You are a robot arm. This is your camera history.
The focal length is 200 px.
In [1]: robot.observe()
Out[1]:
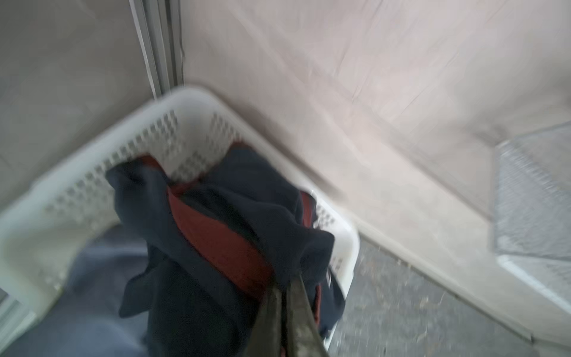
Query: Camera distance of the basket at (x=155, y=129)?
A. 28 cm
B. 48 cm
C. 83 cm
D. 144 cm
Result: A. 28 cm
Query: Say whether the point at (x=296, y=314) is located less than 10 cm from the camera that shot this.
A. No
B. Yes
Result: B. Yes
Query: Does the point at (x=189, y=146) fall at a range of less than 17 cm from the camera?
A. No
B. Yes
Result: A. No
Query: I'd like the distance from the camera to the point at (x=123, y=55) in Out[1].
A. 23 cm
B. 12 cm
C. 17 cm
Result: A. 23 cm
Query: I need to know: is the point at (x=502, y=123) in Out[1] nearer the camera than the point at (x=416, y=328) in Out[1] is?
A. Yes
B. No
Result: A. Yes
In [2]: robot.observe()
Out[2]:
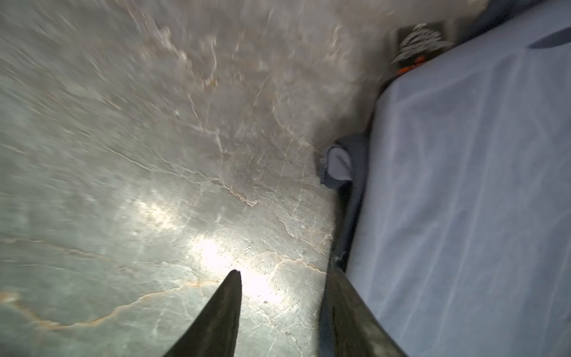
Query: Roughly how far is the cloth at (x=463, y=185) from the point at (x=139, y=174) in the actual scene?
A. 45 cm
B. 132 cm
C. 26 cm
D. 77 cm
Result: C. 26 cm
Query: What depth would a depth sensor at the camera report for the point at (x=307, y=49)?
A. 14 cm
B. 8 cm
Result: A. 14 cm
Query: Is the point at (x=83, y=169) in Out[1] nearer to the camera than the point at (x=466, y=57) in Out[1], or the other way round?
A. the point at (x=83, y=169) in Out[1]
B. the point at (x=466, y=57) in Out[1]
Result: B. the point at (x=466, y=57) in Out[1]
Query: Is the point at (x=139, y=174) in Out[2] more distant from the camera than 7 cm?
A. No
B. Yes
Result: B. Yes
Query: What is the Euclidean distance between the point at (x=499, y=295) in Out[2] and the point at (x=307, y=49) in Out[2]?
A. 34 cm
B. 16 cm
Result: A. 34 cm
